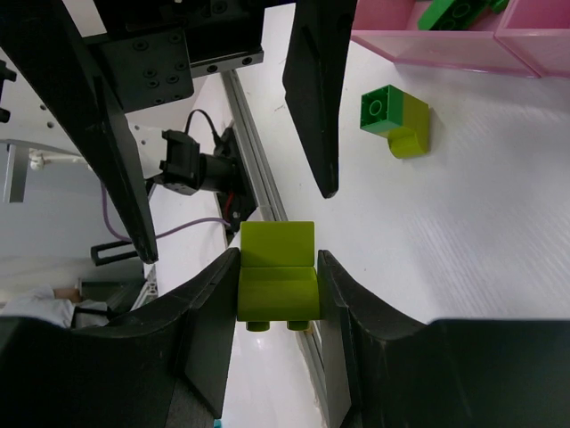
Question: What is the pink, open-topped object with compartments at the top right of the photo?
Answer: Bin

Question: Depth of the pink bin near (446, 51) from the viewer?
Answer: approximately 0.270m

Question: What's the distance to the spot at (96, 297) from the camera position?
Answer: approximately 2.450m

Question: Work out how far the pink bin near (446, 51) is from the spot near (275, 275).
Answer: approximately 0.235m

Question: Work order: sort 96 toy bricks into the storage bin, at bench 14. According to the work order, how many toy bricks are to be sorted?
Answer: 96 toy bricks

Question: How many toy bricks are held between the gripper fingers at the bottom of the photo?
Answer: One

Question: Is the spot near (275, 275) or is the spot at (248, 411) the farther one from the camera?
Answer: the spot at (248, 411)

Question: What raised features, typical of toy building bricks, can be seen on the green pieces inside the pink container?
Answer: Studs

